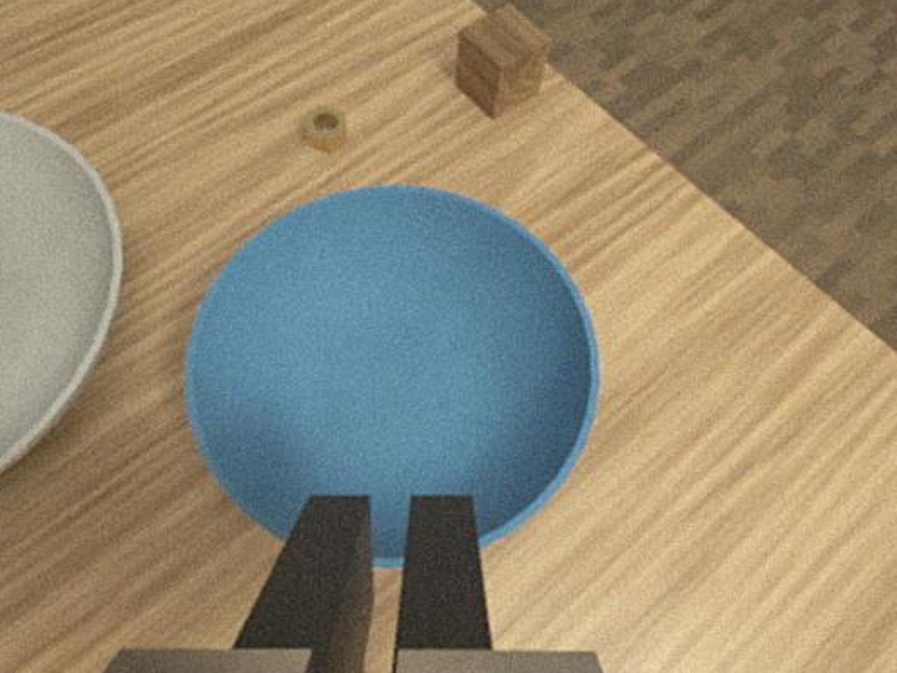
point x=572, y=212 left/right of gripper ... right
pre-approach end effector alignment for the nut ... 4.8cm to the left; 11.9cm up
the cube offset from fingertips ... 3.8cm to the right; 14.3cm up; 18.8cm forward
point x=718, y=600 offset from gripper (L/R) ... 11.3cm to the right
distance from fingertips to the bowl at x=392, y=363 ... 12.9cm
